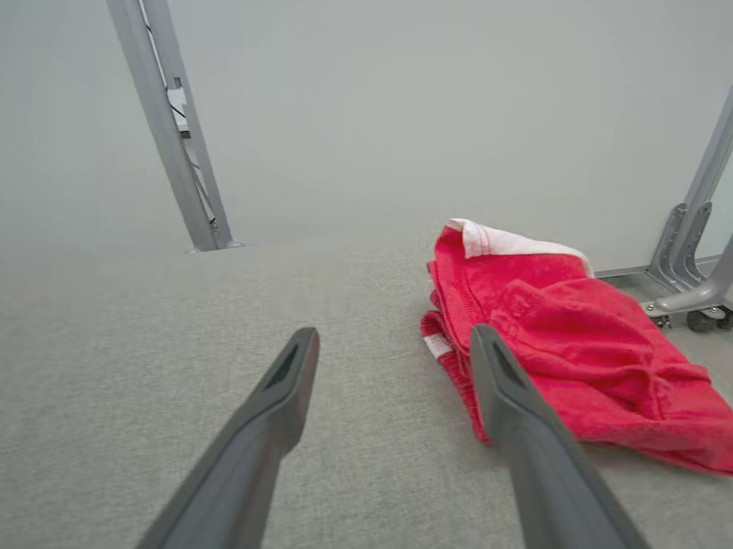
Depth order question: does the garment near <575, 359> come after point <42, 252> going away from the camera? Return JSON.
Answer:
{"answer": false}
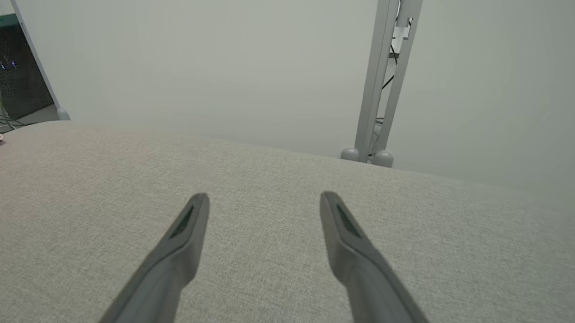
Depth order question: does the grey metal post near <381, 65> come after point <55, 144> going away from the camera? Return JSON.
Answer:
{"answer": true}
